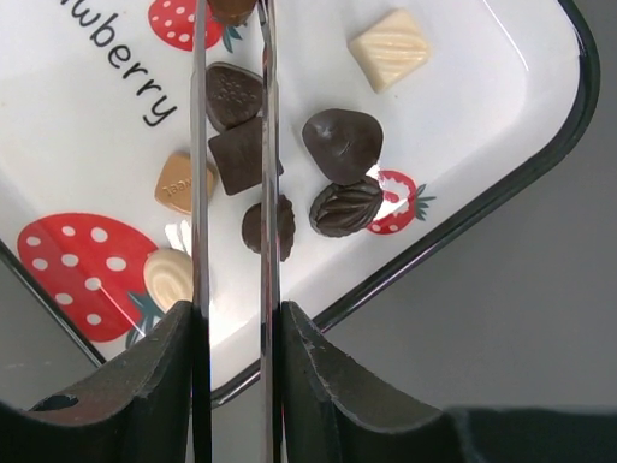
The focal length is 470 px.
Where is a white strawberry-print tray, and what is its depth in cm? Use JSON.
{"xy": [35, 71], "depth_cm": 22.0}
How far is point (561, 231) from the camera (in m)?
0.224
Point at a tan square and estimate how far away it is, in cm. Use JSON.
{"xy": [173, 185], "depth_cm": 22.1}
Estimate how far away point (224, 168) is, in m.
0.209
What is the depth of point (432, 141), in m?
0.215
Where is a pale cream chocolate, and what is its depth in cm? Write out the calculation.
Position in the image: (392, 47)
Edges: (361, 67), (420, 31)
Span in pixels = sqrt((420 - 361)**2 + (67 - 31)**2) = 69 px
Actual span ~ 2.8 cm
Depth = focal length * actual span / span in pixels = 470 * 2.8 / 69 = 19.1 cm
